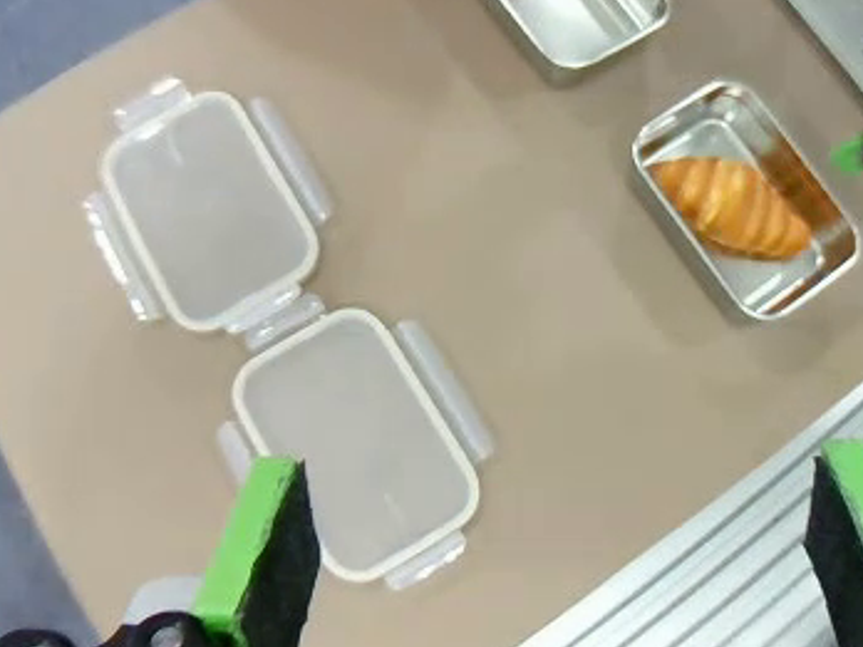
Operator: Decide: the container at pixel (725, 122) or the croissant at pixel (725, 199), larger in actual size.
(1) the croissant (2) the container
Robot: 2
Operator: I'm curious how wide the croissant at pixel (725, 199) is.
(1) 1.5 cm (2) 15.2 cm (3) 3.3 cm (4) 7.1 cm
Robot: 4
